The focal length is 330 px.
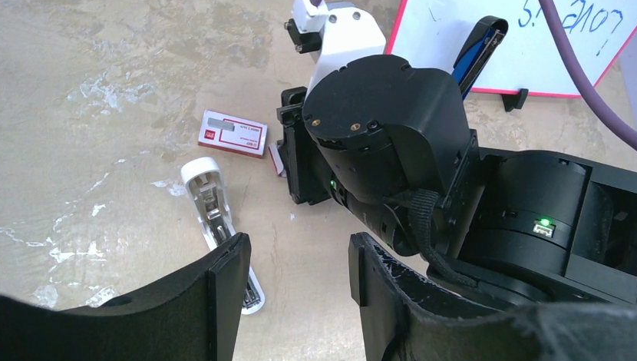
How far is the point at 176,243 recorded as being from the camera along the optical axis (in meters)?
0.33

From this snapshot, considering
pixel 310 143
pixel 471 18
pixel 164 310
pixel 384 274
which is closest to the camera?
pixel 164 310

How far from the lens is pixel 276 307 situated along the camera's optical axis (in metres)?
0.35

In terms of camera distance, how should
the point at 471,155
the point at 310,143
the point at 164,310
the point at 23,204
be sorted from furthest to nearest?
the point at 23,204, the point at 310,143, the point at 471,155, the point at 164,310

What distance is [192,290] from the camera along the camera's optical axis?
81 millimetres

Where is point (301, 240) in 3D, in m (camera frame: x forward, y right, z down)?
(0.371, -0.019, 0.067)

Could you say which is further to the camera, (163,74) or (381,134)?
(163,74)

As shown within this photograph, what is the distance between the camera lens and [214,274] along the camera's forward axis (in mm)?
93

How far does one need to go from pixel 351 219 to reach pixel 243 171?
0.14 metres

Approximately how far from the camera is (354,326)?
14.57 inches

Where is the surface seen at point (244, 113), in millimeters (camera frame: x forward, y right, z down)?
(379, -85, -77)

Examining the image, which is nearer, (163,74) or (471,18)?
(163,74)

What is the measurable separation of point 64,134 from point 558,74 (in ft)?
2.13

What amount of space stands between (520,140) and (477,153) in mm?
410

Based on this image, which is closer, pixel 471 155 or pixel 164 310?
pixel 164 310

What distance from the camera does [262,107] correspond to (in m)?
0.39

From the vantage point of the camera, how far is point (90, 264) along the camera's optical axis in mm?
301

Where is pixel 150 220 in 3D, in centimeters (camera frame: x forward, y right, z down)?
(32.5, -16.7, 4.0)

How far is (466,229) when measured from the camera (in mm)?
174

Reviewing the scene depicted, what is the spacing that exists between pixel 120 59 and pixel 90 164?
116 millimetres

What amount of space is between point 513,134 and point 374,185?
455mm

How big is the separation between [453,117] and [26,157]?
364 millimetres

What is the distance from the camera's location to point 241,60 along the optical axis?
15.42 inches
